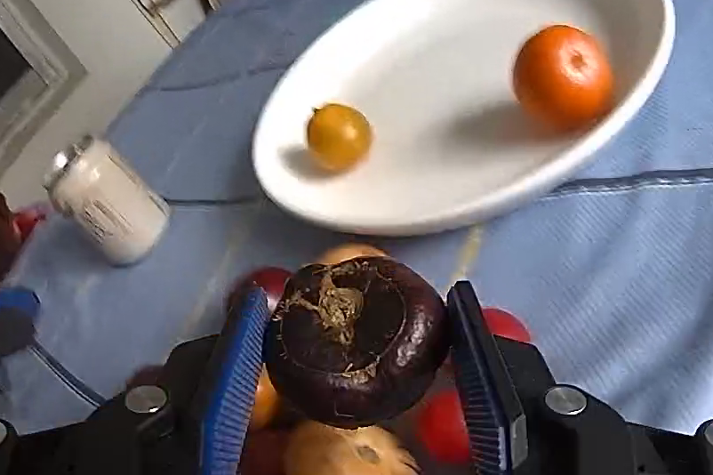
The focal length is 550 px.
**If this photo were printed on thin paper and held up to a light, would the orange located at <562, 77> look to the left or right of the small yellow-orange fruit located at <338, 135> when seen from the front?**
right

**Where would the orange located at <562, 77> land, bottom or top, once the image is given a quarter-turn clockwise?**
bottom

